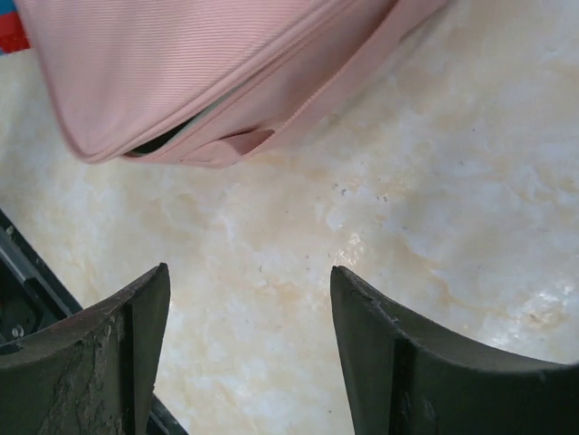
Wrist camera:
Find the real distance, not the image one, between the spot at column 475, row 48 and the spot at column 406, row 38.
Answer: Around 4.0 centimeters.
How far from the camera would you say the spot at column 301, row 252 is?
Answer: Around 28.9 centimeters.
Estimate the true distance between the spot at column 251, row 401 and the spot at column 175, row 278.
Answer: Around 12.2 centimeters.
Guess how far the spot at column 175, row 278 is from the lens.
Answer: Around 34.0 centimeters.
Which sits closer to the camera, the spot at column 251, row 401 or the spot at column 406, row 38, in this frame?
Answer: The spot at column 406, row 38.
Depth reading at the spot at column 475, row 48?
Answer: Around 23.3 centimeters.
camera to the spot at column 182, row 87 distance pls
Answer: Around 19.4 centimeters.
